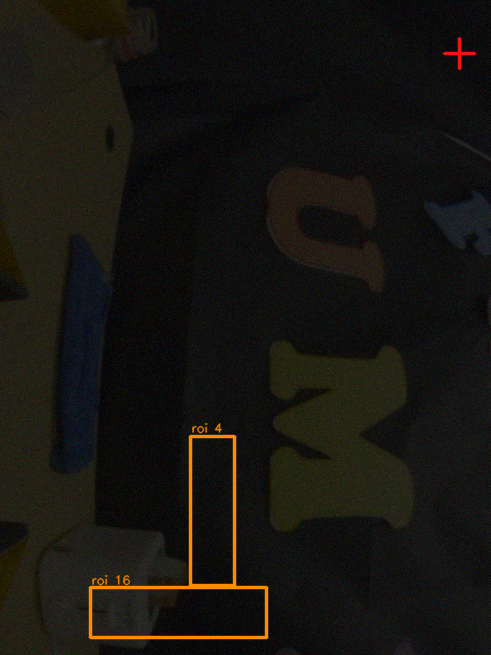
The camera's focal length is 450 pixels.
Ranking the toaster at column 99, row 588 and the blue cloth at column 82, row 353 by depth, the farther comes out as the blue cloth.
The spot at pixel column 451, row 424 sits 815 mm from the camera.
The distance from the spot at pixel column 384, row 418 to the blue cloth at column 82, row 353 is 622 mm.
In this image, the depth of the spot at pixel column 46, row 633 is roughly 416 mm.
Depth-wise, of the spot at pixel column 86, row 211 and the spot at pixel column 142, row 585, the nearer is the spot at pixel column 142, row 585.
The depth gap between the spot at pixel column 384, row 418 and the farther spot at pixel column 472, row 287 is 185 mm.
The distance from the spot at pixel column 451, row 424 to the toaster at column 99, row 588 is 803 mm.
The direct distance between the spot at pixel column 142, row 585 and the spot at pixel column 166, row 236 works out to 660 mm.
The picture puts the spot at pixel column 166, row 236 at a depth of 879 mm.
